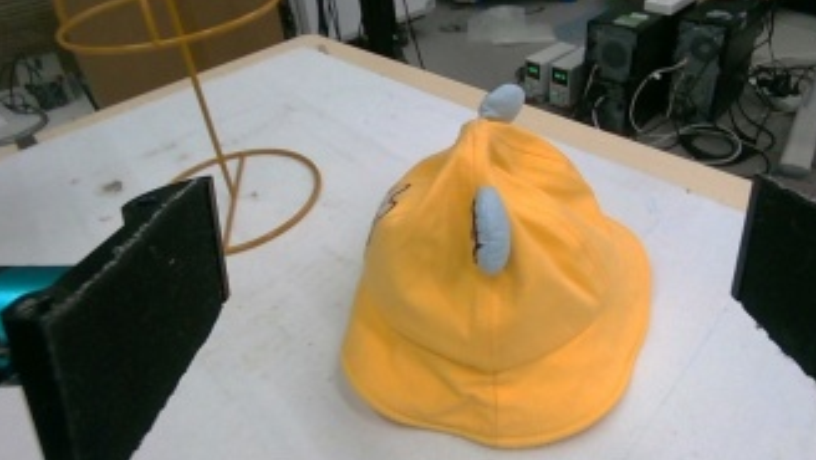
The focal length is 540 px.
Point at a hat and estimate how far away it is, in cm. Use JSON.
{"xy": [498, 284], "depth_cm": 27.6}
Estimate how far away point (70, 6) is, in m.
1.810
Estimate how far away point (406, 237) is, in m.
0.286
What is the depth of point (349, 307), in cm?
37.6
